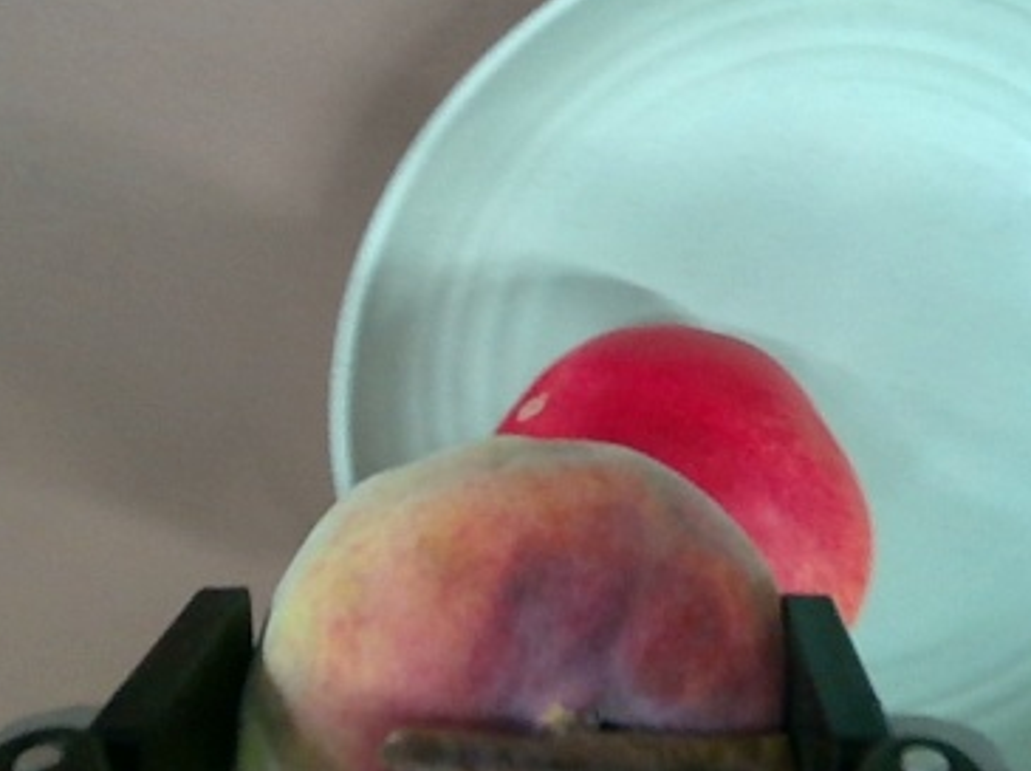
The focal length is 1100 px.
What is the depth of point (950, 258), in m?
0.251
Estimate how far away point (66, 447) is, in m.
0.258
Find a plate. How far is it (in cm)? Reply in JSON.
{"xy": [930, 145], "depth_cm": 24.4}
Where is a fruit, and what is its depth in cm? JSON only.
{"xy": [495, 583], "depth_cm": 12.7}
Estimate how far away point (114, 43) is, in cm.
23.8
